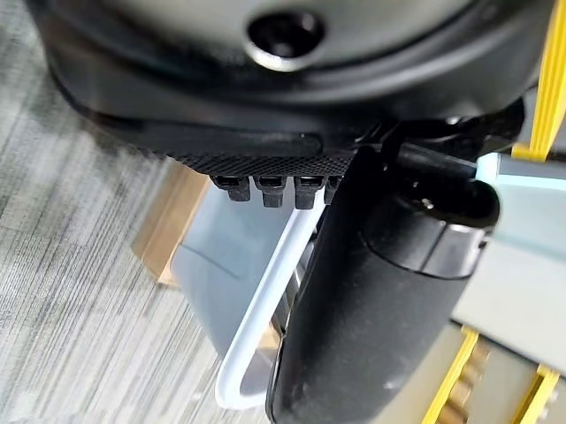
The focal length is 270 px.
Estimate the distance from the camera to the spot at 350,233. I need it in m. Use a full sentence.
Looking through the camera, the spot at 350,233 is about 0.064 m away.
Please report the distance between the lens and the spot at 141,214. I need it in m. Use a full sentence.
The picture puts the spot at 141,214 at a depth of 0.609 m.
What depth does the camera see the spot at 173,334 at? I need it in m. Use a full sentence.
The estimated depth of the spot at 173,334 from the camera is 0.784 m.
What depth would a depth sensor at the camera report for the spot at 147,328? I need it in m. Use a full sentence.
The spot at 147,328 lies at roughly 0.716 m from the camera.
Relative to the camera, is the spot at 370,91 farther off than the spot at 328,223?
No
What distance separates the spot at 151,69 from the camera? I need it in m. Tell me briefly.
The depth of the spot at 151,69 is 0.048 m.
